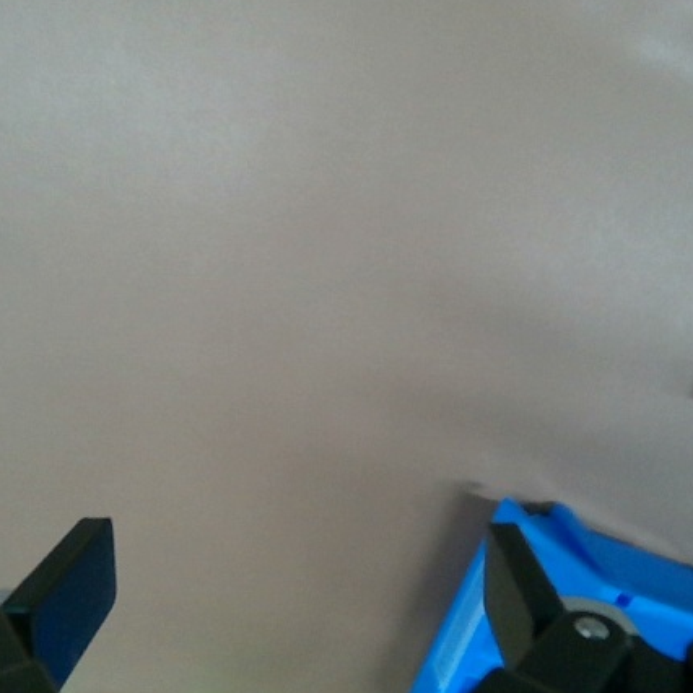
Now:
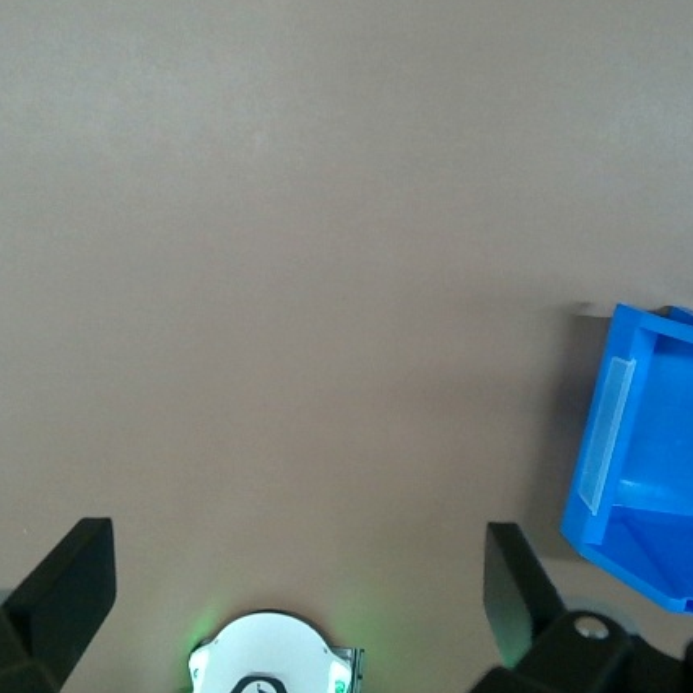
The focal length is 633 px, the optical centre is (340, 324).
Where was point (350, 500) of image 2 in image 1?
[215, 621]
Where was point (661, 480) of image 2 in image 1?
hidden
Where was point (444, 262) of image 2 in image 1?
[353, 418]
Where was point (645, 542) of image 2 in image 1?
out of view
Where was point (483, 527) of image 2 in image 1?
[339, 671]
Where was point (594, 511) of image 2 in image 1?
[442, 691]
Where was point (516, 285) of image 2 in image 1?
[417, 453]
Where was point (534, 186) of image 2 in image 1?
[452, 366]
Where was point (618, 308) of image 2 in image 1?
[505, 500]
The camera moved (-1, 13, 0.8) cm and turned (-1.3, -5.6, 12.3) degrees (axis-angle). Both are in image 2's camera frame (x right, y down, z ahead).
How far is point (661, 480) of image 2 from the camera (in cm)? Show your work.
Same point in image 1: hidden, so can't triangulate
Depth ≈ 66.3 cm
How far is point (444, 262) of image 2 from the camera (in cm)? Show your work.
Same point in image 1: (353, 418)
Lens distortion: small
Corrected for the turn = (353, 418) rotated by (1.3, 5.6, -12.3) degrees = (433, 393)
Parallax in y = 393 - 262 = 131 px
Pixels from centre = 393 - 324 = 69 px
Depth = (focal length · move down - pixels from centre · move ahead) / parallax = (633 · 13 - 69 · 0.8) / 131 = (8229 - 55.2) / 131 = 8173.8 / 131 = 62.4 cm
